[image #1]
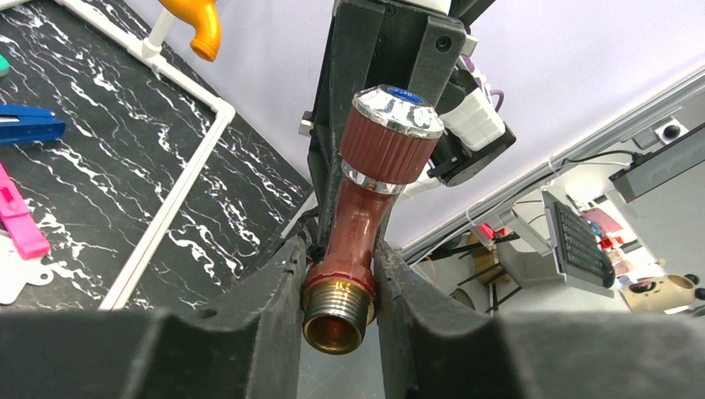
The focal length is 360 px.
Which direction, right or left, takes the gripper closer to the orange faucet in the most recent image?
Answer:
Left.
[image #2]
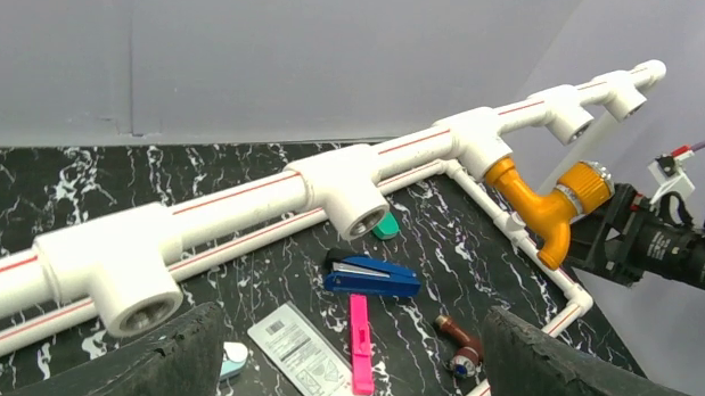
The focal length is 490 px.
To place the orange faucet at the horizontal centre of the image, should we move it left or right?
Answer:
Left.
